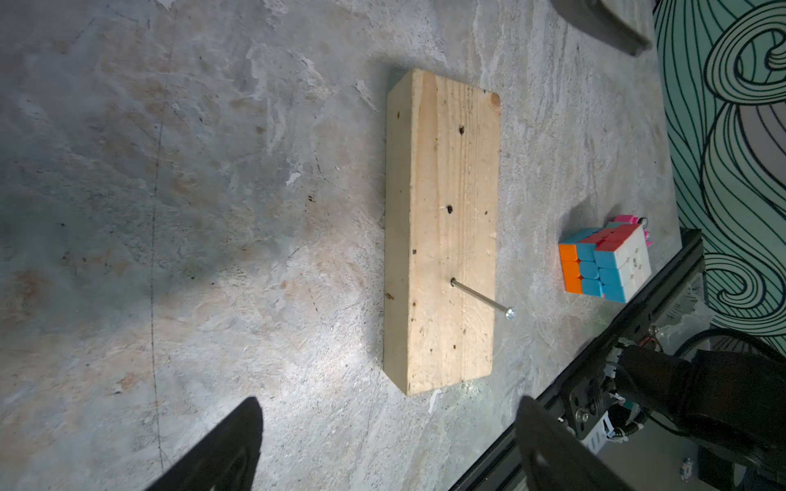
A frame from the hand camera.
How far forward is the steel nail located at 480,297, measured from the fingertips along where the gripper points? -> Approx. 3.0 inches
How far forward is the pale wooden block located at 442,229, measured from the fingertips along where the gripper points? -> Approx. 4.4 inches
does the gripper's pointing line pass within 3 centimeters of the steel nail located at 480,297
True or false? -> False
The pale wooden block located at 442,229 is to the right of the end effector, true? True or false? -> True
